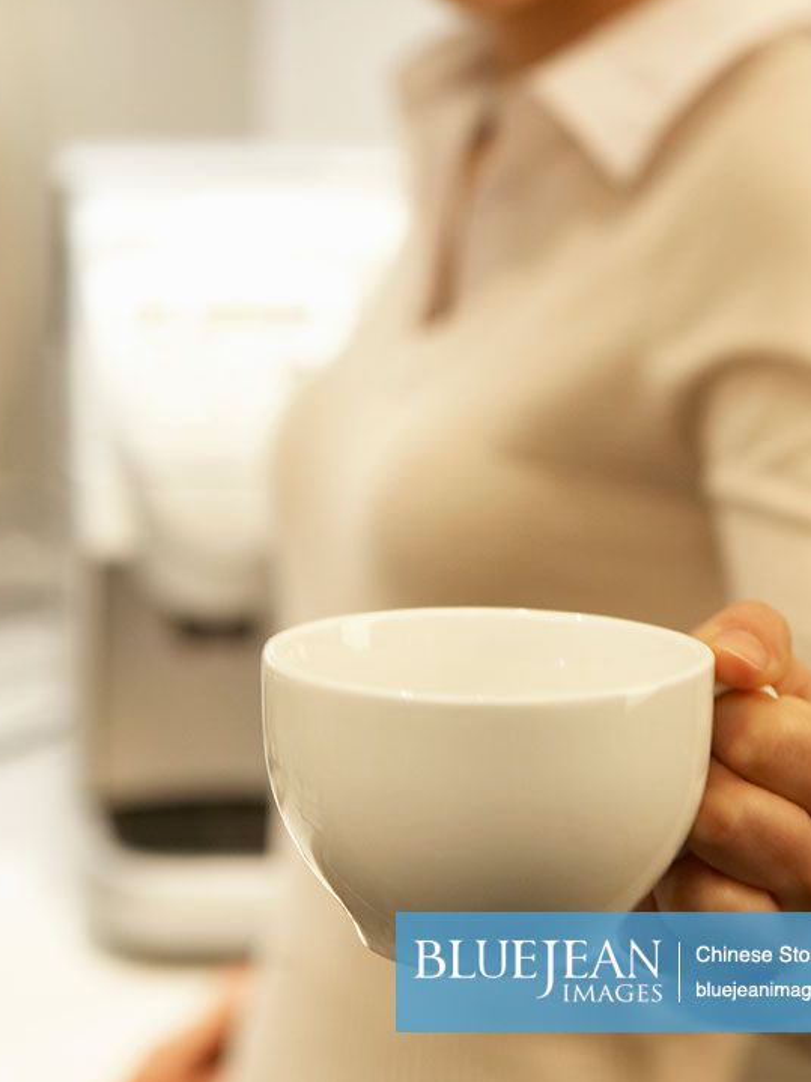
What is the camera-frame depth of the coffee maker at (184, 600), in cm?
78.3
